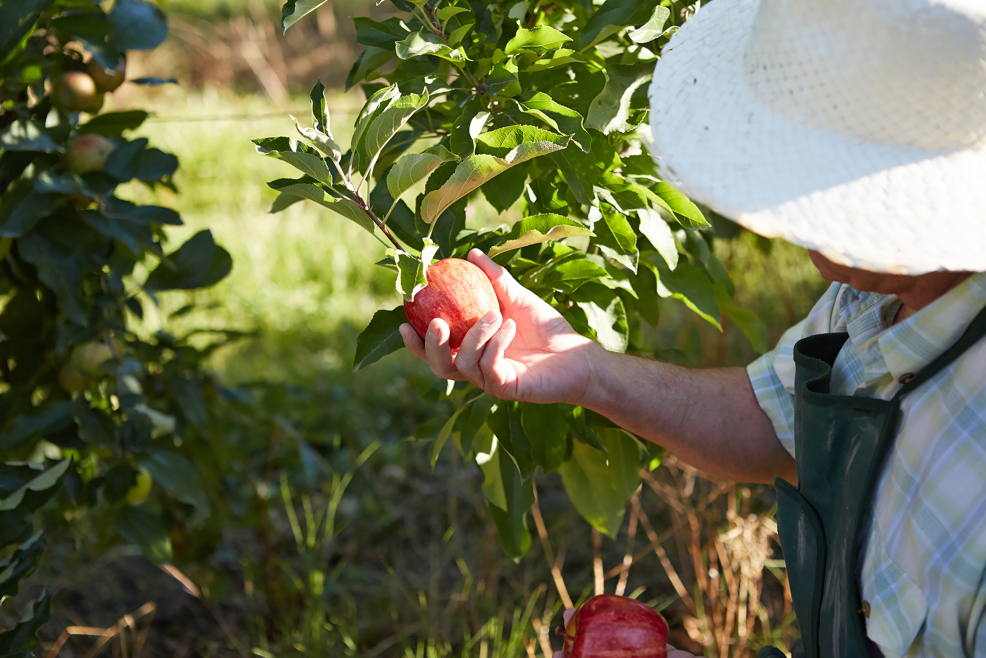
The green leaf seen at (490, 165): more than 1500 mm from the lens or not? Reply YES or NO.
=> NO
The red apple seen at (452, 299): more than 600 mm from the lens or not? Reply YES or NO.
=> YES
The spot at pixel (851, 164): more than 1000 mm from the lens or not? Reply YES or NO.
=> NO
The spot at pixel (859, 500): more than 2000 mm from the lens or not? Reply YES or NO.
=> NO
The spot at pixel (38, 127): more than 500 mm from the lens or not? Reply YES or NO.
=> YES
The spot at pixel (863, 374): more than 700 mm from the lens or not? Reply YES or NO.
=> YES
